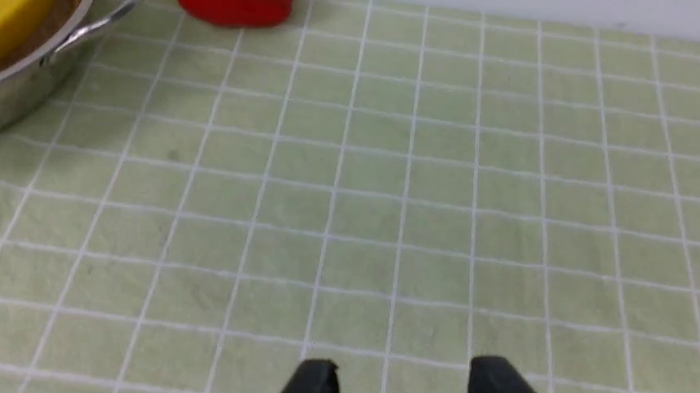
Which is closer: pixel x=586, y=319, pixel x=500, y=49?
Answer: pixel x=586, y=319
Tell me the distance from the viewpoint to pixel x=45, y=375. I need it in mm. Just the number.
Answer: 410
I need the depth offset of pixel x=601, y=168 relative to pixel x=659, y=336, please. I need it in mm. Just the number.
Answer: 83
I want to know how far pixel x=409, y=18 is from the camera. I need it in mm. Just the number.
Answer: 616
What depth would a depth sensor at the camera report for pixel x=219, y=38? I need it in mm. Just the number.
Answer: 586
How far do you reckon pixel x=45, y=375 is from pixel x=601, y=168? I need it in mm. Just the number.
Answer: 385
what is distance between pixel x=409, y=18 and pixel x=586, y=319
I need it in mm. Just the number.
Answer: 296
